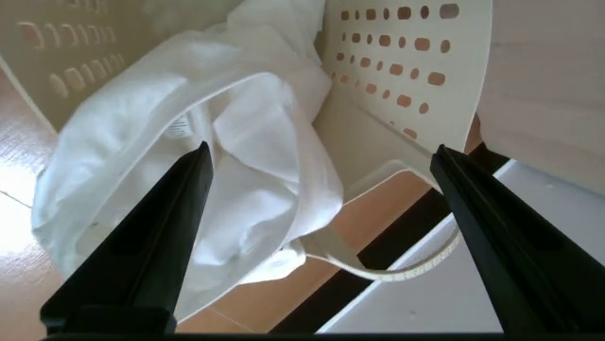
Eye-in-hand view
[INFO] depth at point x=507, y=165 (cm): 76.5
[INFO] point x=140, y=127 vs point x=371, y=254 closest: point x=140, y=127
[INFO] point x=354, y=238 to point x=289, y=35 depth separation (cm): 32.2
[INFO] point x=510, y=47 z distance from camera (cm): 55.5
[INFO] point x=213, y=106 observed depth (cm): 23.1
